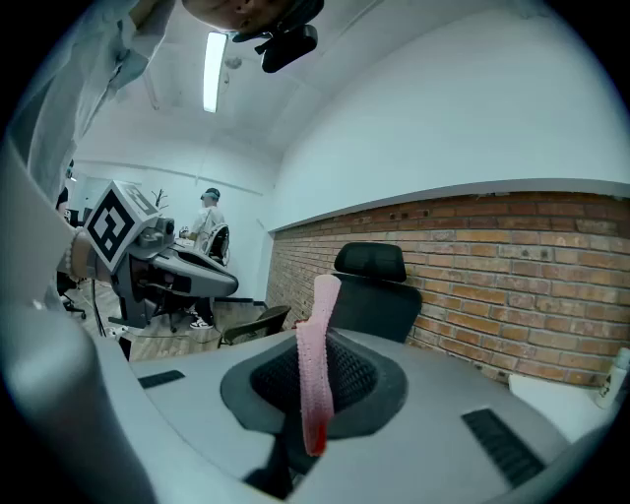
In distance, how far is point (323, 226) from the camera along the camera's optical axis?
56.10 inches

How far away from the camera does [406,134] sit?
0.629 m

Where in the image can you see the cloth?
(315, 370)

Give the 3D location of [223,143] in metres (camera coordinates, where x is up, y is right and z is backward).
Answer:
(2.123, -1.814, -2.199)

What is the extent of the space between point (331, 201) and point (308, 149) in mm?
1185

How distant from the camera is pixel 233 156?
91.66 inches

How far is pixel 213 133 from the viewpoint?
2055mm

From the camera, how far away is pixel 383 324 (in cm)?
65.3

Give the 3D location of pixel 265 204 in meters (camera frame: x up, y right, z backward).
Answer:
(0.949, -1.022, -2.717)

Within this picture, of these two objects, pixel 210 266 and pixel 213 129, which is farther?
pixel 213 129

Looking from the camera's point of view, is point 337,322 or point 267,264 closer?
point 337,322

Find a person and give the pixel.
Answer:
[209, 221]

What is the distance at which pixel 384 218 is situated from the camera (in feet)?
2.883

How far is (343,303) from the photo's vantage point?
2.613 feet

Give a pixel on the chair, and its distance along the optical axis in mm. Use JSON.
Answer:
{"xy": [380, 290], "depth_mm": 733}

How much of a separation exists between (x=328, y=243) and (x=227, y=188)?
2.270 m

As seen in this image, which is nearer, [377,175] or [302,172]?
[377,175]

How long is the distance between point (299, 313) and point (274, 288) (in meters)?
0.902

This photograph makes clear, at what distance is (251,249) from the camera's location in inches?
102.00

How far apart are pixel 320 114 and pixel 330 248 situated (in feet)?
6.639
